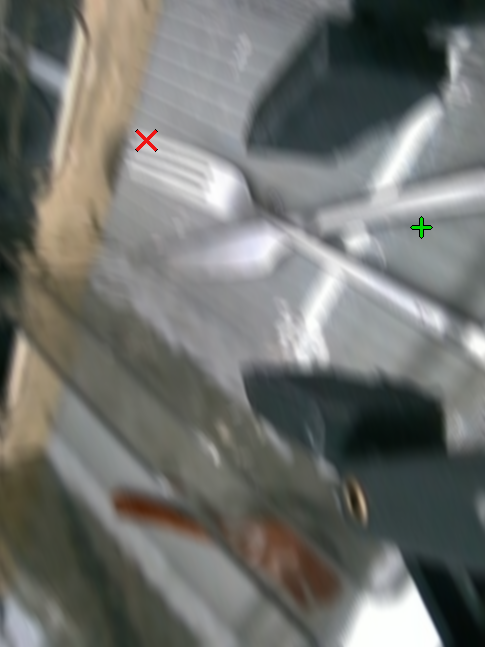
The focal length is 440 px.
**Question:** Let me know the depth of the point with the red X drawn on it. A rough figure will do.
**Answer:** 254 mm

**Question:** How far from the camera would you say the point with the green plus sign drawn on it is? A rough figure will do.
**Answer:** 181 mm

